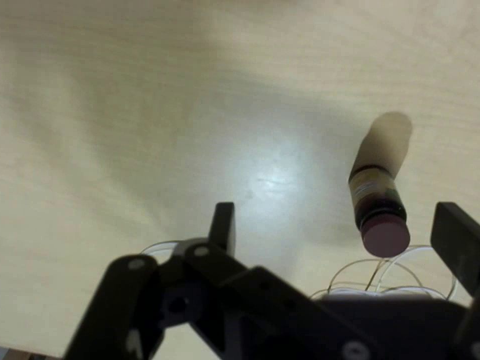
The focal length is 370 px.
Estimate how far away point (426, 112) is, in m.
0.356
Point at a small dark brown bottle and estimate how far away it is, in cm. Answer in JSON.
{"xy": [379, 209], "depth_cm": 33.1}
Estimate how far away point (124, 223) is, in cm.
45.8
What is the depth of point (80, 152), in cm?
41.0
